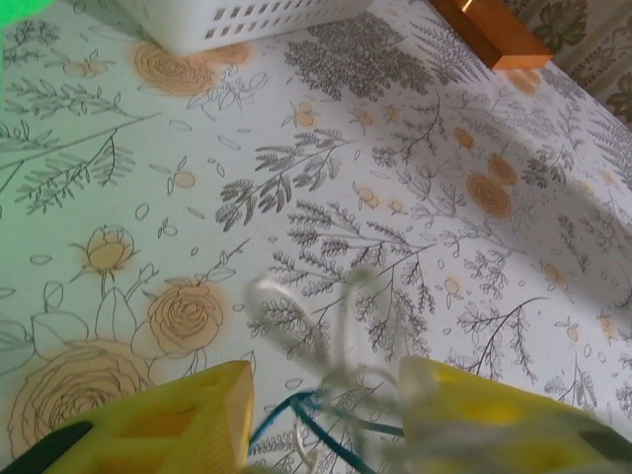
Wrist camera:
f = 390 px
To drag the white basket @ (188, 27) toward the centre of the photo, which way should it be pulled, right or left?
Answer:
Right.
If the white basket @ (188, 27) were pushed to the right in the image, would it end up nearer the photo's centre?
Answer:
Yes.
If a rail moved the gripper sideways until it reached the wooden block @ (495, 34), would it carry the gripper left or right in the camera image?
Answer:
Right.
